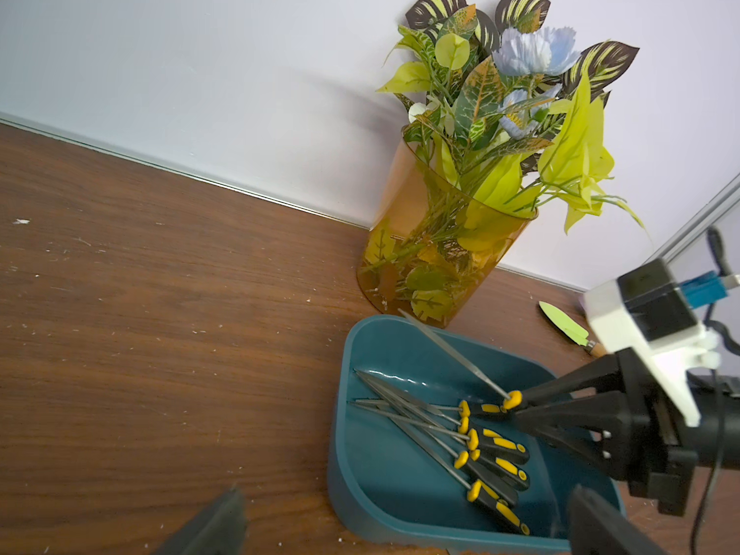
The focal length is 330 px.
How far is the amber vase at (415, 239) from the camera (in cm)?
37.9
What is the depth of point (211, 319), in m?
0.294
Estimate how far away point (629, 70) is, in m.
0.472
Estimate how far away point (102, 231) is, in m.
0.307
